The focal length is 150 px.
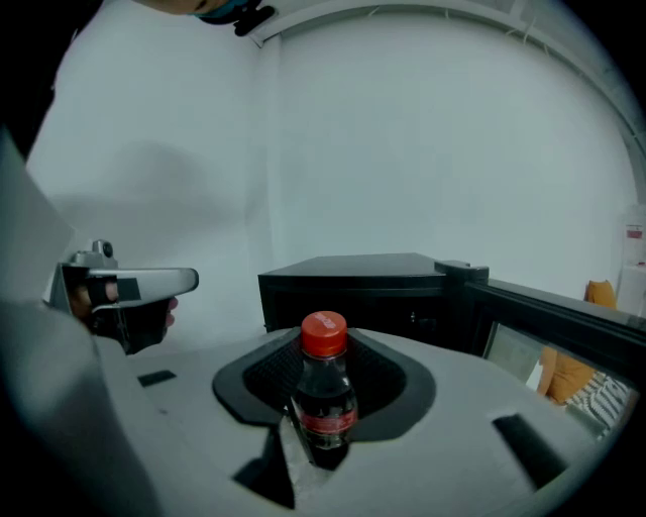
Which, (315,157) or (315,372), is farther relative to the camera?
(315,157)

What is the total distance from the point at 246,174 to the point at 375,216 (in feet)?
2.055

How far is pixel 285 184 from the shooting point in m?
0.624

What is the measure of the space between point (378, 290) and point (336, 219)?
40.3cm

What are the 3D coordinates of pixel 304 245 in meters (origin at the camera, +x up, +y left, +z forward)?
(0.043, 0.080, 0.620)

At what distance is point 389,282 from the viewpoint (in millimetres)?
226

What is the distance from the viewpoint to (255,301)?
66.6 centimetres

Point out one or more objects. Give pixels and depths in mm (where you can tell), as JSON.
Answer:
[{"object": "small dark bottle", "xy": [326, 405]}, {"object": "fridge", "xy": [353, 288], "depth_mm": 243}]

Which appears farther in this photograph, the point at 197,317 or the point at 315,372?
the point at 197,317

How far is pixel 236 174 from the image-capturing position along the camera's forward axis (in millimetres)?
583

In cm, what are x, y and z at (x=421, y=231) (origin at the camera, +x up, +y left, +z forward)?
(9.1, -35.9, 50.1)

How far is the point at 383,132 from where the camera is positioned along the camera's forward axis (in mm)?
504

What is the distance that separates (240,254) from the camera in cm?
61.0

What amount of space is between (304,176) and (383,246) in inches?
17.12

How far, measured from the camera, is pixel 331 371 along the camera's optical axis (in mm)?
93

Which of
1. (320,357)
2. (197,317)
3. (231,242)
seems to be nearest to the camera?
(320,357)

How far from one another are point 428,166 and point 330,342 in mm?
683

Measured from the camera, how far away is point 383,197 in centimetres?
53.0
